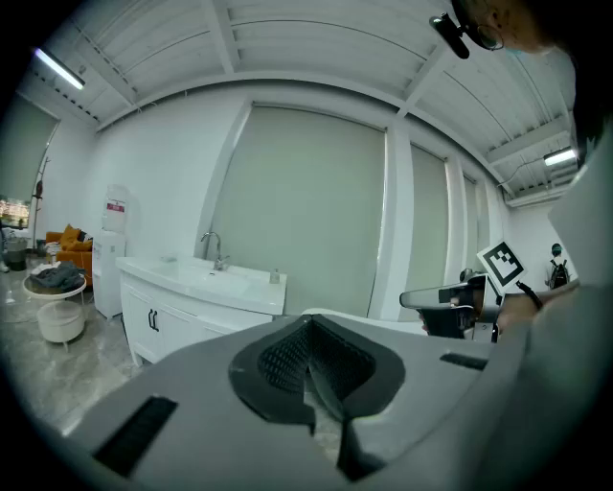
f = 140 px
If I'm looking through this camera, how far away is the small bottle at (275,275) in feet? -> 3.2 ft.
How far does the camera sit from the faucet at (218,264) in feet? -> 3.1 ft.
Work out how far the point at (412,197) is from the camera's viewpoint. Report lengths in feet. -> 3.9 ft.
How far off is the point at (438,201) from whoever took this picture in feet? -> 4.5 ft.
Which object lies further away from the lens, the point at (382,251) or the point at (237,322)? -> The point at (382,251).
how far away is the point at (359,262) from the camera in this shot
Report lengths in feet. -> 4.2 ft.
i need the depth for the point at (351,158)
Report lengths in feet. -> 4.3 ft.
